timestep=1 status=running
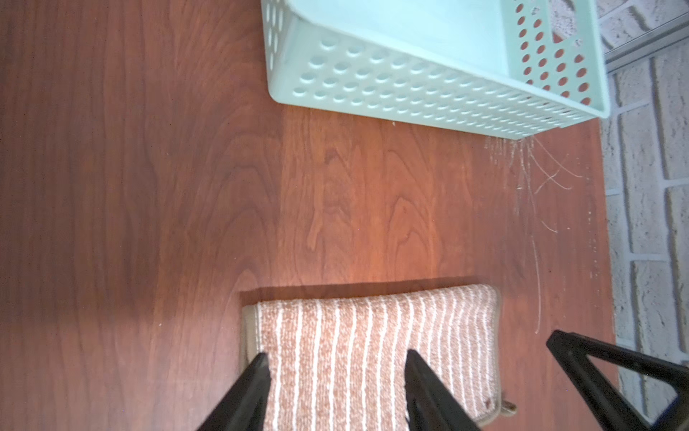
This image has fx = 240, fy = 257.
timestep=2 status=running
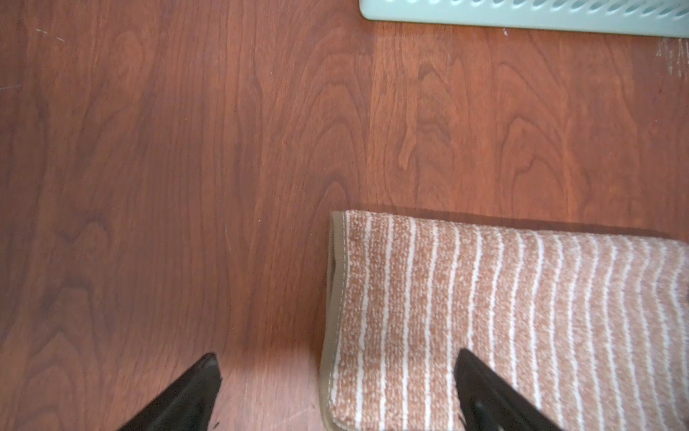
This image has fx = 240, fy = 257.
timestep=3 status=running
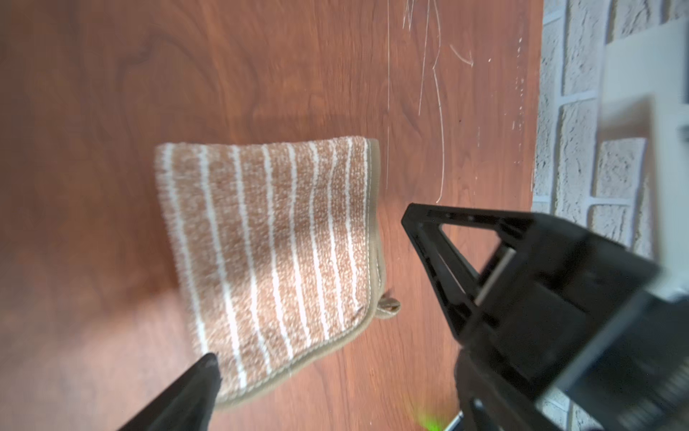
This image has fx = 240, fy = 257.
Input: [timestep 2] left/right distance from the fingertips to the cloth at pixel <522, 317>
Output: Probably 11.3 cm right.
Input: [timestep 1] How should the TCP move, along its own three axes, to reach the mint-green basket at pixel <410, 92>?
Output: Roughly 4.9 cm right, 8.6 cm up and 12.3 cm forward.
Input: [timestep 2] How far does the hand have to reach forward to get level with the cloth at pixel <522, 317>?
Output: Roughly 4.5 cm.
